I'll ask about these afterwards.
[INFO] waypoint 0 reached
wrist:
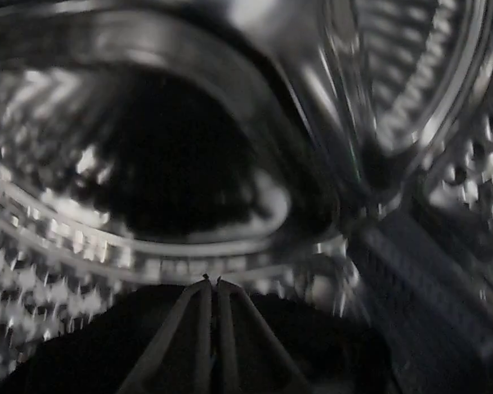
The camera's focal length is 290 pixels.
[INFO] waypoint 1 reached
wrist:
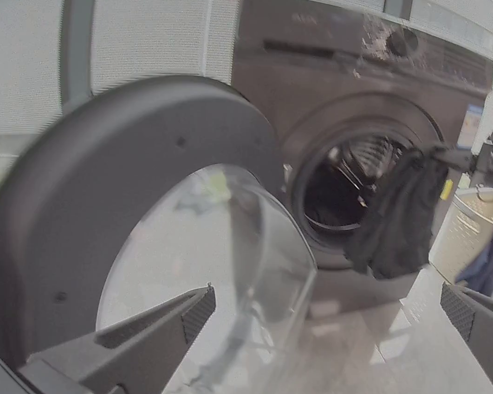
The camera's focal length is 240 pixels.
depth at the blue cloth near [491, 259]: 0.532 meters
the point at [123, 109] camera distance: 0.143 meters
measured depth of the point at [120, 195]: 0.152 meters
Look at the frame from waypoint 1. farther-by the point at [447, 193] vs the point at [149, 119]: 0.325 meters
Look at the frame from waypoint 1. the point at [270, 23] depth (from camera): 0.322 meters
